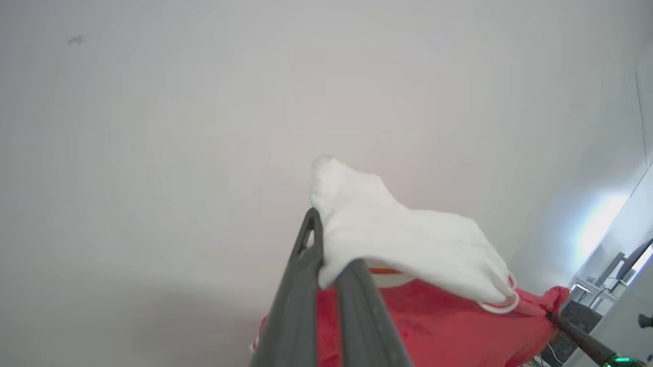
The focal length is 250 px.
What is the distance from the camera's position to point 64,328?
0.23 metres

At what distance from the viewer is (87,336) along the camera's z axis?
0.24m

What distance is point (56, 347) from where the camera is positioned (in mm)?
230

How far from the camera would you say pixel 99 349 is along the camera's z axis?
0.25 meters

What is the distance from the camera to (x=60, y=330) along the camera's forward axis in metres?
0.23

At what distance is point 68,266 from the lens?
0.857ft
